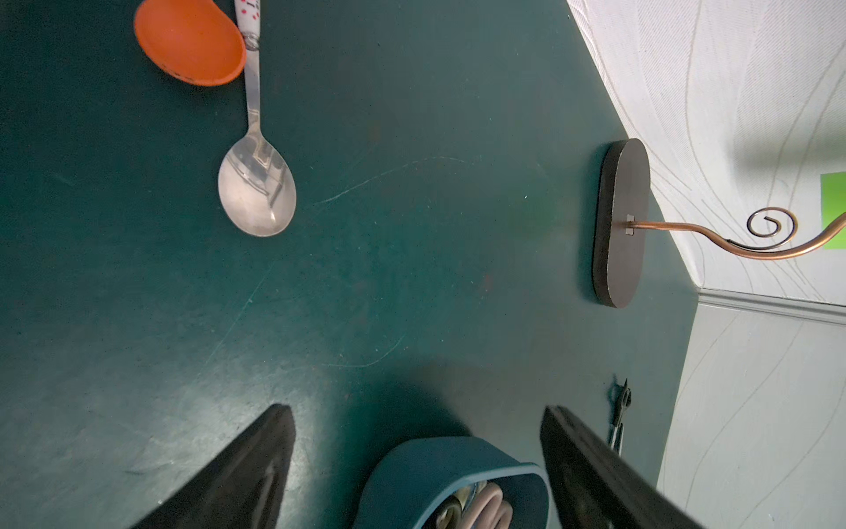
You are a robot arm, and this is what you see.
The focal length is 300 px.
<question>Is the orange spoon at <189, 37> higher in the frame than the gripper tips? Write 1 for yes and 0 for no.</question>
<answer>1</answer>
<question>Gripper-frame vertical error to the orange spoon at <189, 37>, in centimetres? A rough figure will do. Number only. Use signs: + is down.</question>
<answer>-11</answer>
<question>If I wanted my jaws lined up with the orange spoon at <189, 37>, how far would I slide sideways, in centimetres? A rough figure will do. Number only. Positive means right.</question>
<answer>-11</answer>
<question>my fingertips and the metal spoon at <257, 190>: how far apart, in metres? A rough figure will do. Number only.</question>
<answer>0.13</answer>
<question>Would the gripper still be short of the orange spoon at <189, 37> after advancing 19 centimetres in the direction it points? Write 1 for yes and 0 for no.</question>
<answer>0</answer>
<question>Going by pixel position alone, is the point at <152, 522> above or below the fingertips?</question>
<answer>below</answer>
